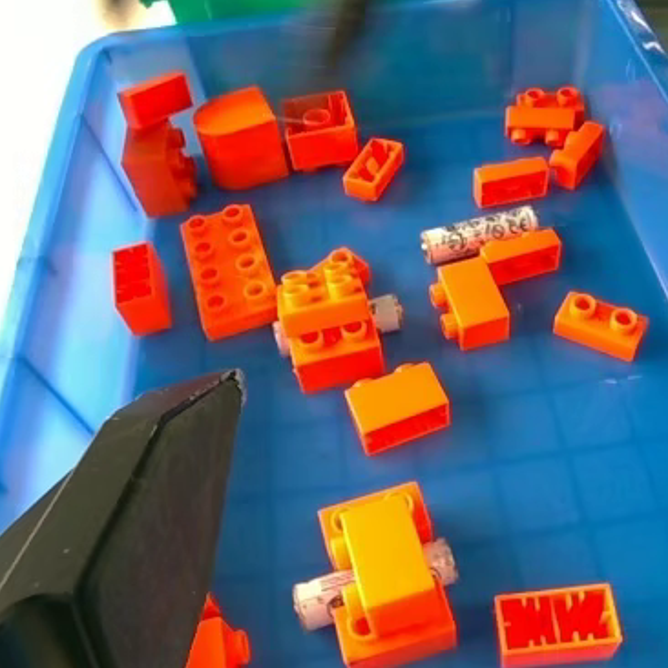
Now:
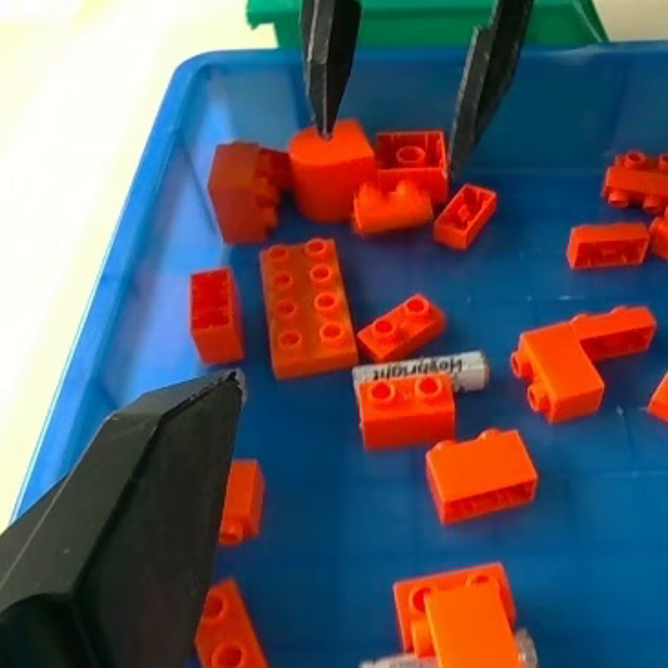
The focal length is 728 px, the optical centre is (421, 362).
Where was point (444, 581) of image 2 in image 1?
[362, 502]
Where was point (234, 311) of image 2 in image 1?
[158, 281]
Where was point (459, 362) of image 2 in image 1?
[373, 306]
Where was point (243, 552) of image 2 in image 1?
hidden
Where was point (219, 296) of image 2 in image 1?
[142, 269]
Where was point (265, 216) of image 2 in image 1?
[182, 187]
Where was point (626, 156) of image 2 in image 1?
[526, 93]
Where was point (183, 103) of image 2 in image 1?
[85, 86]
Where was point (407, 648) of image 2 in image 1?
[337, 567]
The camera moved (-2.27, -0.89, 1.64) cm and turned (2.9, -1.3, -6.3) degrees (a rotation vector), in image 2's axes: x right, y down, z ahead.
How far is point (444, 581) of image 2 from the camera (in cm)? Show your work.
Match in image 1: (362, 502)
Lens distortion: small
Corrected for the turn = (362, 502) rotated by (-2.9, 1.3, 6.3) degrees = (361, 534)
Parallax in x = 361 - 444 = -83 px
Pixels from centre = 361 - 421 = -60 px
Depth = (focal length * move right - pixels from centre * move ahead) / parallax = (728 * (-2.27) - (-60) * 1.64) / (-83) = (-1652.56 - (-98.4)) / (-83) = -1554.16 / (-83) = 18.7 cm
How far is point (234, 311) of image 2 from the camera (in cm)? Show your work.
Match in image 1: (158, 281)
Lens distortion: small
Corrected for the turn = (158, 281) rotated by (-2.9, 1.3, 6.3) degrees = (186, 291)
Parallax in x = 186 - 234 = -48 px
Pixels from centre = 186 - 421 = -235 px
Depth = (focal length * move right - pixels from centre * move ahead) / parallax = (728 * (-2.27) - (-235) * 1.64) / (-48) = (-1652.56 - (-385.4)) / (-48) = -1267.16 / (-48) = 26.4 cm
